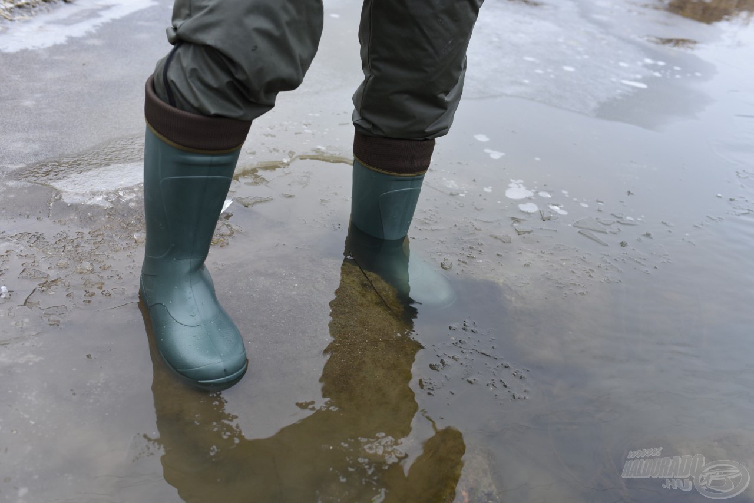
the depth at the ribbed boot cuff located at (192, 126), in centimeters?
111 centimeters or so.
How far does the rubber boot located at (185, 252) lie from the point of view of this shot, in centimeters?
The rubber boot located at (185, 252) sits about 122 centimeters away.
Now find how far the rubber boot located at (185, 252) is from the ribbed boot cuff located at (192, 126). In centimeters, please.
The distance is about 20 centimeters.
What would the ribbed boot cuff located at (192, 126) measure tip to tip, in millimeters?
Around 140 millimeters long.
